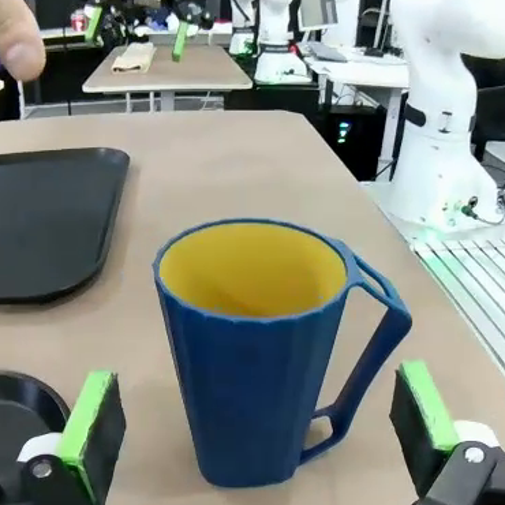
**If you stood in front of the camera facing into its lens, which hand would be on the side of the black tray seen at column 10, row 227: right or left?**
Right

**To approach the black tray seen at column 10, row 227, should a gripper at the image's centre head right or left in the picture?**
Left

